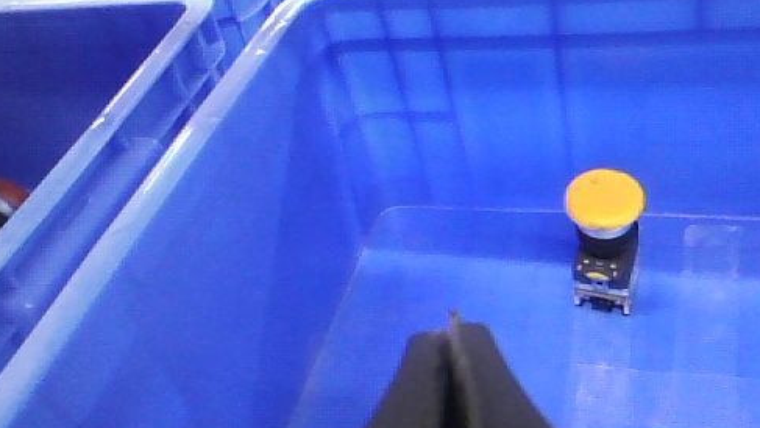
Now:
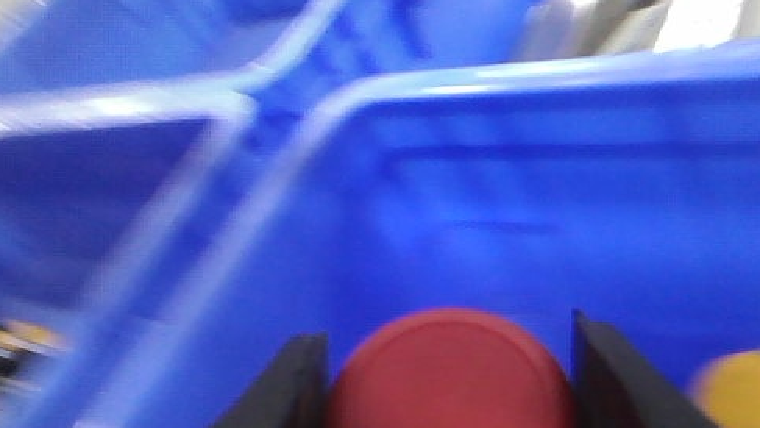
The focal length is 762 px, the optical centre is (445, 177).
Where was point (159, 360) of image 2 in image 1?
[191, 141]
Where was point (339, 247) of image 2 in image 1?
[294, 108]
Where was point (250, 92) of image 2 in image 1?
out of view
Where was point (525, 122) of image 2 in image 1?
[453, 17]
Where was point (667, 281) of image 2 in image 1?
[525, 158]
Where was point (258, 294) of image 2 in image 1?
[248, 119]
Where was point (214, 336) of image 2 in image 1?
[223, 138]
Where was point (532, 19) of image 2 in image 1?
hidden
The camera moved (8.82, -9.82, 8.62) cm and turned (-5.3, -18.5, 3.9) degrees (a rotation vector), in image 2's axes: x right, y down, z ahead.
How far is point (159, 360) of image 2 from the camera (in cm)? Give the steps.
Match in image 1: (191, 141)
Lens distortion: small
With the camera's turn undone = (191, 141) rotated by (5.3, 18.5, -3.9) degrees = (441, 82)
Shift in x = 441 − 159 = 282 px
Pixels from centre = 441 − 445 = -4 px
Depth = (focal length × move right − pixels from centre × move ahead) ÷ shift = (762 × 8.82 − (-4) × 8.62) ÷ 282 = (6720.84 − (-34.48)) ÷ 282 = 6755.32 ÷ 282 = 24.0 cm
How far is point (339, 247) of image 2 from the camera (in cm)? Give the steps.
Match in image 1: (294, 108)
Lens distortion: small
With the camera's turn undone = (294, 108) rotated by (5.3, 18.5, -3.9) degrees = (535, 39)
Shift in y = 39 − 247 = -208 px
Pixels from centre = 39 − 177 = -138 px
Depth = (focal length × move down − pixels from centre × move ahead) ÷ shift = (762 × (-9.82) − (-138) × 8.62) ÷ (-208) = (-7482.84 − (-1189.56)) ÷ (-208) = -6293.28 ÷ (-208) = 30.3 cm
